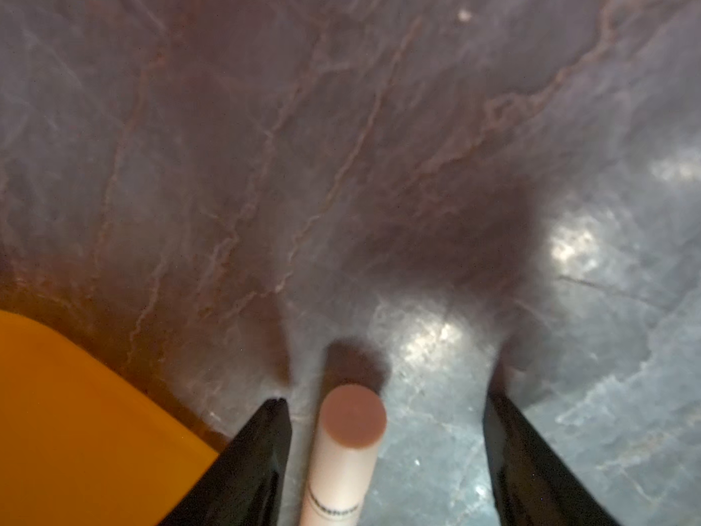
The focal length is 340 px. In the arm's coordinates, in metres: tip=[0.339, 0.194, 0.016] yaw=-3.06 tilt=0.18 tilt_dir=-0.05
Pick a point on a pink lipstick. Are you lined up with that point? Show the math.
Pink lipstick: pixel (348, 444)
Spot straight below the gripper: (385, 420)
Offset right in the picture ≈ -0.008 m
Offset up in the picture ≈ 0.005 m, ignoring height (the point only appears below the landing spot because of the viewpoint)
Picture right, in the arm's axes = (cos(yaw), sin(yaw)) = (cos(-3.06), sin(-3.06)) = (-0.997, -0.082)
Picture up, in the arm's axes = (-sin(yaw), cos(yaw)) = (0.082, -0.997)
Move = offset right × picture right + offset up × picture up = -0.008 × (-0.997, -0.082) + 0.005 × (0.082, -0.997) = (0.008, -0.004) m
Goal = tip + move = (0.339, 0.194) + (0.008, -0.004) = (0.347, 0.190) m
Length of the move = √(0.008² + (-0.004)²) = 0.009 m
Lined up (within 0.02 m)? 0.009 < 0.02, so yes
